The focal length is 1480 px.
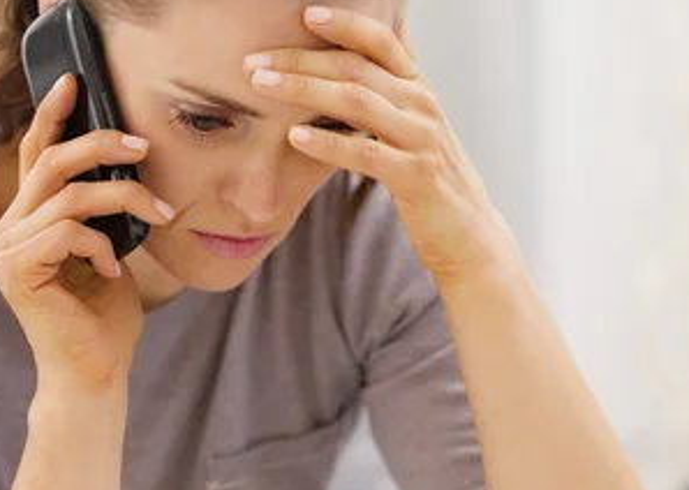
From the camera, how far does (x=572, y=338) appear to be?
1.91 metres

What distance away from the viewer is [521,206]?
1846 mm

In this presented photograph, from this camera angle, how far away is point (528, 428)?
1066mm

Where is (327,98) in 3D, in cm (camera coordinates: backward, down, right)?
(-92, -9, -1)

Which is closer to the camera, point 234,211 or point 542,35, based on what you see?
point 234,211

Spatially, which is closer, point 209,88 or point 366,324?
point 209,88

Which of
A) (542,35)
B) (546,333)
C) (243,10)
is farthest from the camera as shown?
(542,35)

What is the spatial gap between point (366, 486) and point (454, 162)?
0.55 metres

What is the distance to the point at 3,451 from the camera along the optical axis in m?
1.16

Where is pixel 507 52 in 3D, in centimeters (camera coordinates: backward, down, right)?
(-177, -23, 20)

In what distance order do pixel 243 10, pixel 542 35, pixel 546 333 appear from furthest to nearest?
pixel 542 35 > pixel 546 333 > pixel 243 10

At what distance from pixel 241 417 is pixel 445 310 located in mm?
196

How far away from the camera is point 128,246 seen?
3.36 ft

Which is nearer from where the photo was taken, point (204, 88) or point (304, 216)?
point (204, 88)

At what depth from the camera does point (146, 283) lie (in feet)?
3.90

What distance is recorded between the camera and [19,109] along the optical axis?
1.15m

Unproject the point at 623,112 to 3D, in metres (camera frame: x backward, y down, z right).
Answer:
(-1.84, -0.17, 0.35)

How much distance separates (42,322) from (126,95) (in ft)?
0.54

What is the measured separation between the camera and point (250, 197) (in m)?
0.98

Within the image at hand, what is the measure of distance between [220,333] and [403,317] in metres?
0.15

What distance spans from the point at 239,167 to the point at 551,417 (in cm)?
29

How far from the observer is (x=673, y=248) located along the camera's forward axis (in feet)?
6.10

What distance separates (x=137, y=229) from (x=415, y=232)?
19 centimetres
